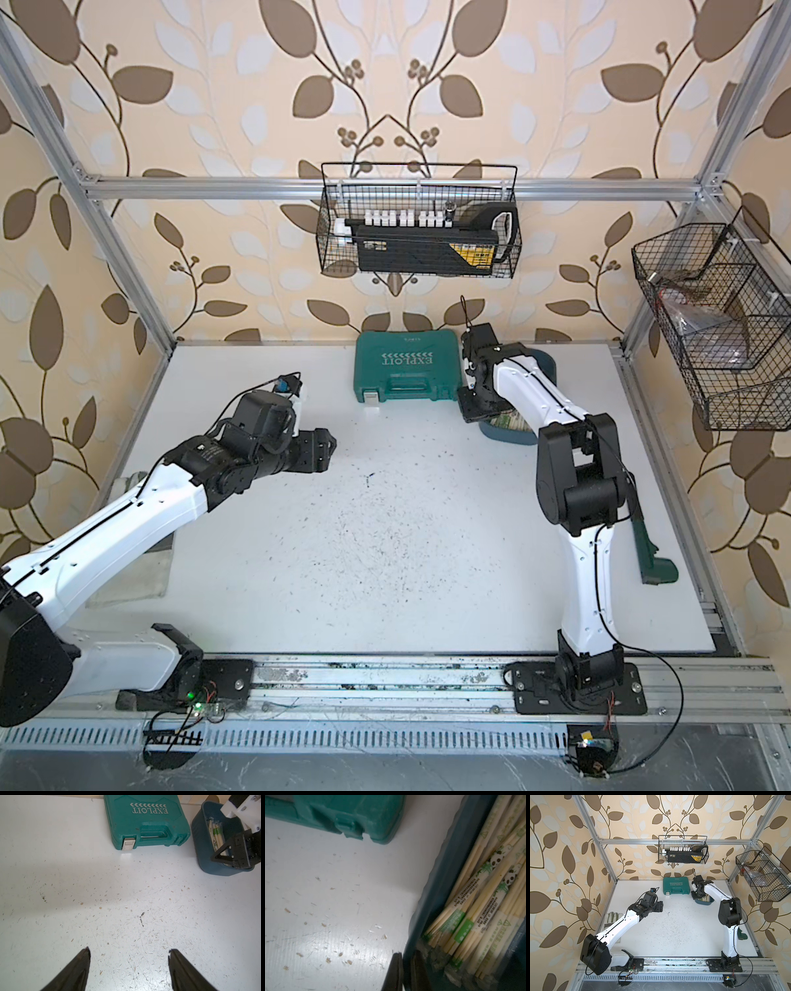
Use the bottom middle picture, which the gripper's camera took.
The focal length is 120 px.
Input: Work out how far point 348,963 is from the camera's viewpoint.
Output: Roughly 16.1 centimetres.
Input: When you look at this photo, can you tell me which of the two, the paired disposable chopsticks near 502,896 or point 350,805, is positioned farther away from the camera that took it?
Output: The paired disposable chopsticks near 502,896.
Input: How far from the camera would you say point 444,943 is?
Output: Roughly 14.5 centimetres.
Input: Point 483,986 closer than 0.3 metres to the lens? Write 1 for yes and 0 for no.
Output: 1
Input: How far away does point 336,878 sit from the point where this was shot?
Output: Roughly 14.5 centimetres.
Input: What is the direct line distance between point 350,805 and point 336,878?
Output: Roughly 7.9 centimetres.
